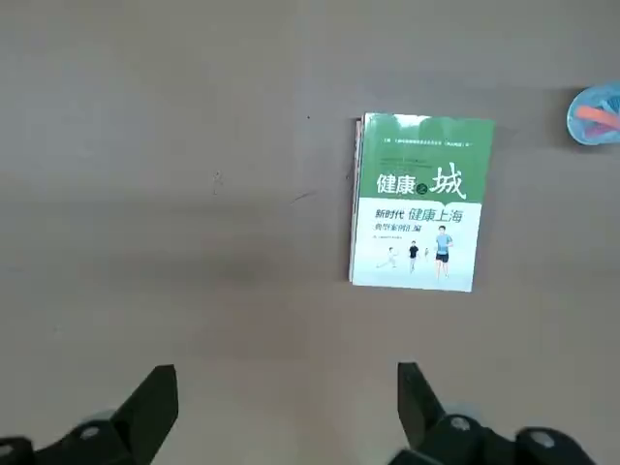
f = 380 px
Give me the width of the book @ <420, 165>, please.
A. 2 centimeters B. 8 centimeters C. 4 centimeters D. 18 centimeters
D
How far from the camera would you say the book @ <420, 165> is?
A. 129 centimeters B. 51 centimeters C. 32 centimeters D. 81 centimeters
B
